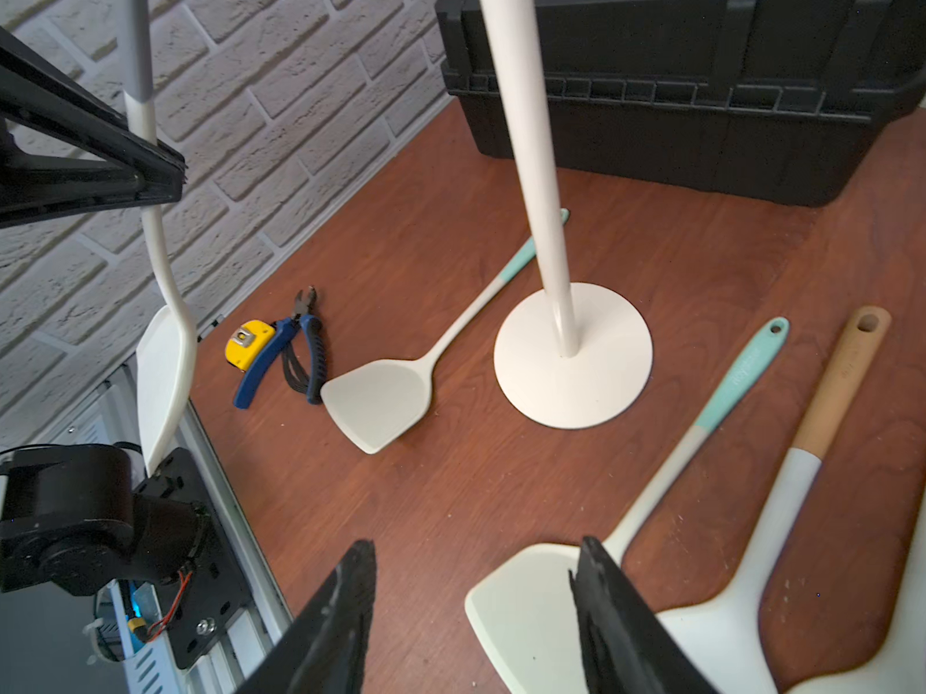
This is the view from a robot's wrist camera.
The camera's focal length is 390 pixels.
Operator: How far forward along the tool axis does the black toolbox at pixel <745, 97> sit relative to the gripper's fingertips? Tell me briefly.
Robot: About 0.286 m.
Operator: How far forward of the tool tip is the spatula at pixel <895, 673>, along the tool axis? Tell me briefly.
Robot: The spatula at pixel <895, 673> is 0.050 m ahead.
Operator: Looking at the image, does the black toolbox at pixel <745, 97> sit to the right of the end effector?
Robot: Yes.
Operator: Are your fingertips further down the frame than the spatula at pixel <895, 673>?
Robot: No.
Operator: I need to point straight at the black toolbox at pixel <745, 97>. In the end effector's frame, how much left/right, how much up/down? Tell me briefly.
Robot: It's 0.204 m to the right and 0.111 m up.
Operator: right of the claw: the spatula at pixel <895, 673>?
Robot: Yes.
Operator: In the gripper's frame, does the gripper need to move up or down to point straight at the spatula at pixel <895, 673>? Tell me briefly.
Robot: Go down.
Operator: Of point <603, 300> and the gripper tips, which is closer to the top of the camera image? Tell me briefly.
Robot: Point <603, 300> is nearer the top of the camera image than the gripper tips.
